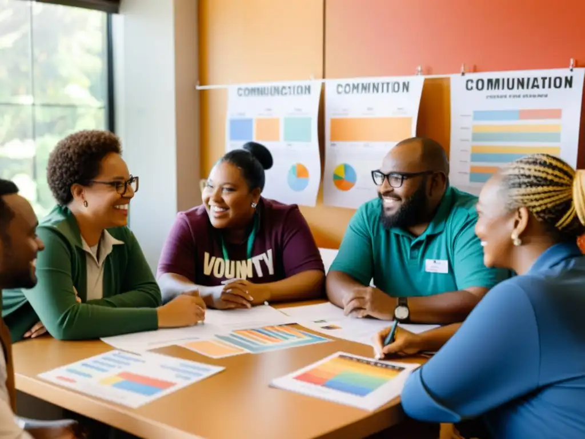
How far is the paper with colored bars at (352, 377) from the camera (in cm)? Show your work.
Edges: (273, 379), (393, 399)
Physical size ≈ 29.4 cm
Size in the image = √((393 − 273)² + (399 − 379)²) = 122 px
Focal length ≈ 680 px
Distance from the camera = focal length × physical size ÷ size in the image = 680 × 29.4 ÷ 122 = 163.9 cm
